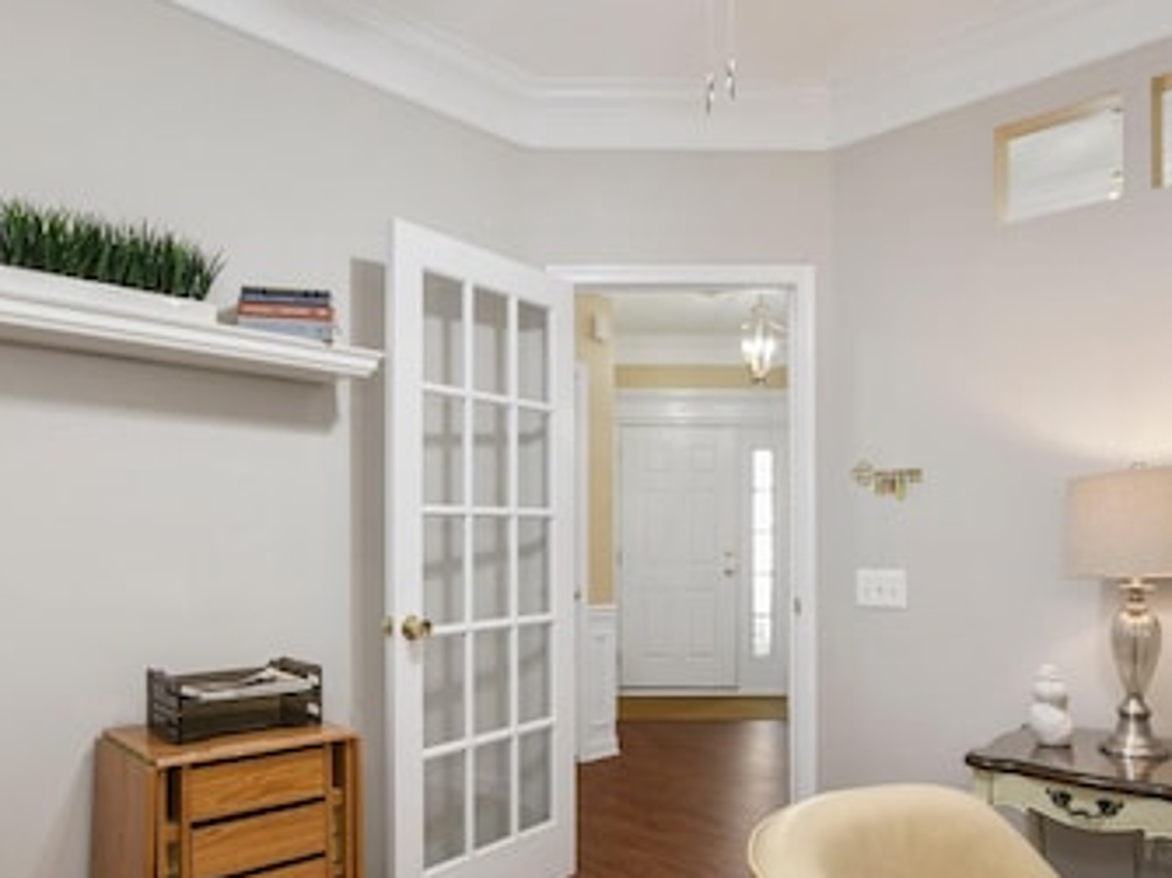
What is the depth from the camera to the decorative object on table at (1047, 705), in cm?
235.5
